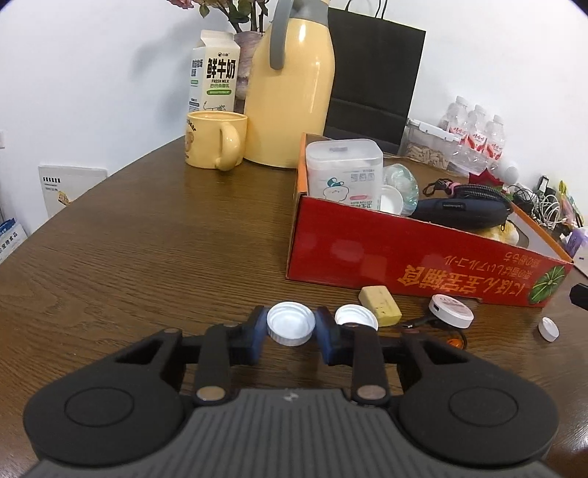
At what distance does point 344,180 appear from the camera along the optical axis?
0.701 ft

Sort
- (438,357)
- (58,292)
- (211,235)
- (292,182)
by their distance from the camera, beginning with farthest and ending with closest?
1. (292,182)
2. (211,235)
3. (58,292)
4. (438,357)

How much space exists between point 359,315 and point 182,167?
340 millimetres

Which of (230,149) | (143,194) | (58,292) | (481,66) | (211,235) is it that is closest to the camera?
(58,292)

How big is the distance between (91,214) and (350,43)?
0.534 metres

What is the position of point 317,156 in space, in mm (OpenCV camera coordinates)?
(21, -72, 214)

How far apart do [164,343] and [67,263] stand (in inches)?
6.94

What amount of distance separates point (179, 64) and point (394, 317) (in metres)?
0.737

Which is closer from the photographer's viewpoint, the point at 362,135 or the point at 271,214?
the point at 271,214

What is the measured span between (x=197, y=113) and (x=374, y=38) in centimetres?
37.5

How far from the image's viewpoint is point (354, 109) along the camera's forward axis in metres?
0.498

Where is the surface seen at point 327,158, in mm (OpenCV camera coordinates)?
(28, -70, 211)

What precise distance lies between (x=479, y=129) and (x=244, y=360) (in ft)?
2.463

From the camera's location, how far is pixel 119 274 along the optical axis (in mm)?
183

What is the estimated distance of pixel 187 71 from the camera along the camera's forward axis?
1.855 feet

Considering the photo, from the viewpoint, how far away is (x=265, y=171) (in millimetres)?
411

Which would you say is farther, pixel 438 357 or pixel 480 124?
pixel 480 124

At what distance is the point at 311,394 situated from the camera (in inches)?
2.37

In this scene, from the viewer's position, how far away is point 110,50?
0.515 metres

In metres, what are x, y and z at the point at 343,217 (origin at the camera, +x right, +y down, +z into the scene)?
(0.033, -0.018, 0.175)

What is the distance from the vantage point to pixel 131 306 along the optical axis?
0.162 m

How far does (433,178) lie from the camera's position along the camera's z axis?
1.250ft
